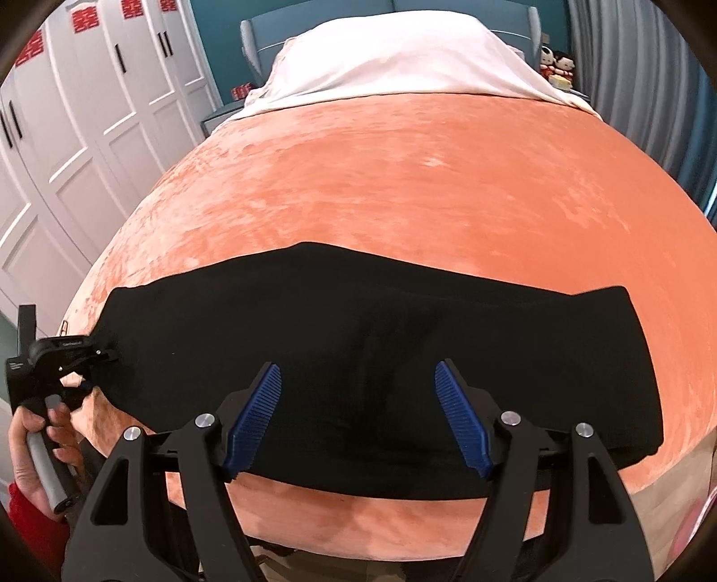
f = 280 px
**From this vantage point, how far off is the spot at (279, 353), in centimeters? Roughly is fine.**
23

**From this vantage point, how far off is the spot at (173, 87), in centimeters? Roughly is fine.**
111

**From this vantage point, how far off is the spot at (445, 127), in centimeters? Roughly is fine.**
55

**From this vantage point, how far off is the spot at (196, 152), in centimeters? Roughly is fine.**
77

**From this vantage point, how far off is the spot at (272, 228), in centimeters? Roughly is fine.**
37

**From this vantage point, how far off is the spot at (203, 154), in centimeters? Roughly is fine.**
72

